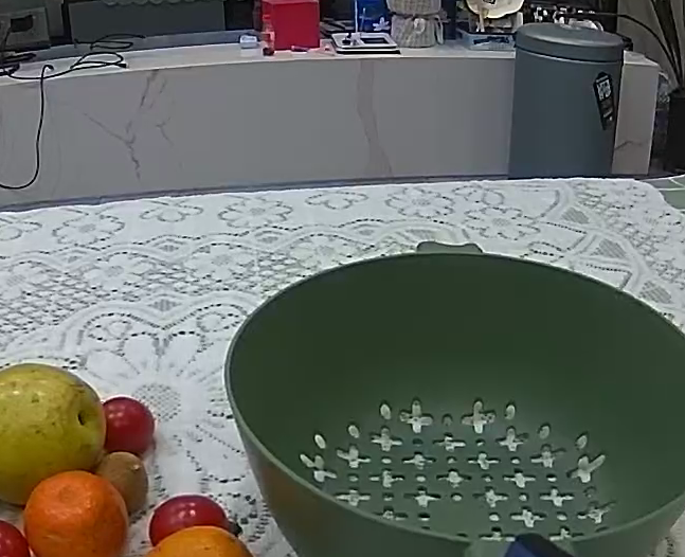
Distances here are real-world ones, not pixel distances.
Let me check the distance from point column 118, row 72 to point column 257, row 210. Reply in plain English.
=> About 4.0 feet, straight-line.
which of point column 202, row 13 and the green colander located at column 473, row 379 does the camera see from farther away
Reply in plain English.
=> Point column 202, row 13, it's more distant.
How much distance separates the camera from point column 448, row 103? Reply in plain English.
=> It's 6.2 feet away.
